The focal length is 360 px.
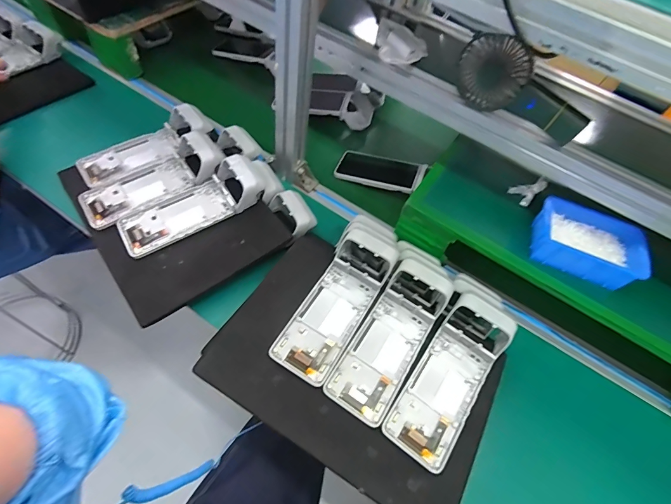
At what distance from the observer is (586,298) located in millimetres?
532

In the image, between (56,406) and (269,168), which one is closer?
(56,406)

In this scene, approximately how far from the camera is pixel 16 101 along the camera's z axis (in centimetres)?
65.2

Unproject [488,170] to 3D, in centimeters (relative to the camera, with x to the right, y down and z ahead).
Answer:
(26.5, -14.1, 62.2)

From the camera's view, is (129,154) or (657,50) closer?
(657,50)

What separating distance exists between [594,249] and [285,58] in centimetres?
52.1

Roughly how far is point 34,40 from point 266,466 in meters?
0.947

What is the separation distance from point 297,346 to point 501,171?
454 millimetres

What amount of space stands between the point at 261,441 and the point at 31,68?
84.0 centimetres

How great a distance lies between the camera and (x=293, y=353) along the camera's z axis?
0.462 meters

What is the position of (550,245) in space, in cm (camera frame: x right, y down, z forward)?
(30.2, -0.9, 50.4)

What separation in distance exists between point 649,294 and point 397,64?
1.682 feet

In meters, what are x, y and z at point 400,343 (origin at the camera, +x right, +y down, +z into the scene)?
(0.088, 0.124, 0.487)

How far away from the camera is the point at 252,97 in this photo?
3.495ft

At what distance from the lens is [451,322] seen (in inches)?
20.71

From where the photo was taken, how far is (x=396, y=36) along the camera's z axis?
563 mm

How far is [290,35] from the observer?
46.5 cm

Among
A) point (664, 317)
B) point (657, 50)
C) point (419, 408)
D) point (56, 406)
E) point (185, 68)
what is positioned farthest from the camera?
point (185, 68)

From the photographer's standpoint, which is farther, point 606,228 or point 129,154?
point 129,154

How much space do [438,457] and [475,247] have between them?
11.49 inches

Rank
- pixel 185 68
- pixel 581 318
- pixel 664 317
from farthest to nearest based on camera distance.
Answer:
1. pixel 185 68
2. pixel 581 318
3. pixel 664 317

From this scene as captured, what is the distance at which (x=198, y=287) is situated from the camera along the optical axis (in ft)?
1.690

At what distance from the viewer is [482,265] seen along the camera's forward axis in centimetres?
65.1
